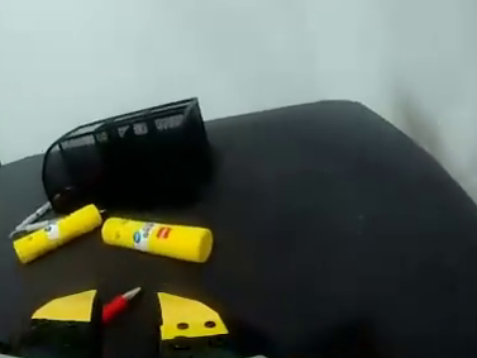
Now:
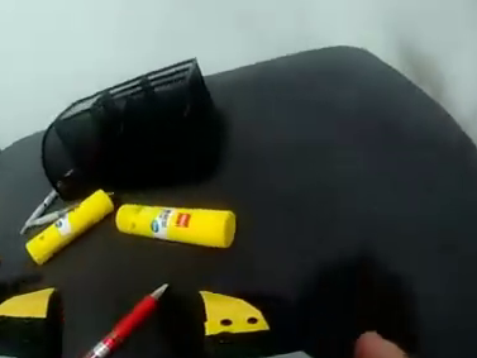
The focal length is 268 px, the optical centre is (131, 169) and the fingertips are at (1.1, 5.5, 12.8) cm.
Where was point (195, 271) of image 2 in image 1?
[170, 281]
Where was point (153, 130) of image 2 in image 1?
[149, 158]
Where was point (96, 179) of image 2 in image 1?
[91, 196]
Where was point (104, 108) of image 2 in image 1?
[107, 133]
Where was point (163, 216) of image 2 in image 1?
[146, 229]
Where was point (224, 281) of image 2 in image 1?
[196, 292]
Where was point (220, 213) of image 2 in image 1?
[198, 230]
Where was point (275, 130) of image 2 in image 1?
[263, 168]
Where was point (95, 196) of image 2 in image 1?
[86, 209]
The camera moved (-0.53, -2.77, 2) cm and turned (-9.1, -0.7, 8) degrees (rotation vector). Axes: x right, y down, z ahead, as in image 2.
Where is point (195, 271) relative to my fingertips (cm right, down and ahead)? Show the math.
Same point in image 1: (170, 281)
Lens distortion: small
Corrected for the turn = (170, 281) rotated by (9.1, 0.7, -8) degrees = (183, 228)
Disparity in y = 228 − 271 = -43 px
Pixels from centre = 228 − 169 = 59 px
Depth = (focal length × move down − pixels from centre × move ahead) / disparity = (268 × (-2.77) − 59 × 2) / (-43) = (-742.36 − 118) / (-43) = -860.36 / (-43) = 20.0 cm
Right of the camera ≈ 5.1 cm
Down from the camera ≈ 8.1 cm
Offset = (right, down, depth) − fingertips = (5.1, 8.1, 20.0) − (1.1, 5.5, 12.8) = (4.0, 2.6, 7.2) cm
Is that point where the fingertips would close? no
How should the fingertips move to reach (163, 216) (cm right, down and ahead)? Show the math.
Same point in image 1: (146, 229)
Lens distortion: small
Corrected for the turn = (146, 229) rotated by (9.1, 0.7, -8) degrees = (154, 183)
Disparity in y = 183 − 216 = -33 px
Pixels from centre = 183 − 169 = 14 px
Depth = (focal length × move down − pixels from centre × move ahead) / disparity = (268 × (-2.77) − 14 × 2) / (-33) = (-742.36 − 28) / (-33) = -770.36 / (-33) = 23.3 cm
Right of the camera = (x − centre x) × depth / focal length = (163 − 131) × 23.3 / 268 = 2.8 cm
Down from the camera = (y − centre y) × depth / focal length = (216 − 169) × 23.3 / 268 = 4.1 cm
Offset = (right, down, depth) − fingertips = (2.8, 4.1, 23.3) − (1.1, 5.5, 12.8) = (1.7, -1.4, 10.5) cm
Is that point where the fingertips would close? no
